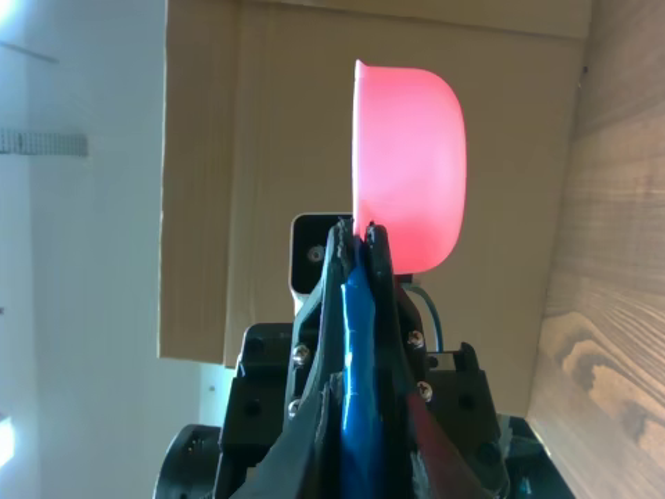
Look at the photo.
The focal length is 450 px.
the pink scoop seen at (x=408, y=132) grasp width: 0.036 meters
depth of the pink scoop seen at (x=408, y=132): 0.139 meters
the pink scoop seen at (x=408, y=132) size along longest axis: 0.066 meters
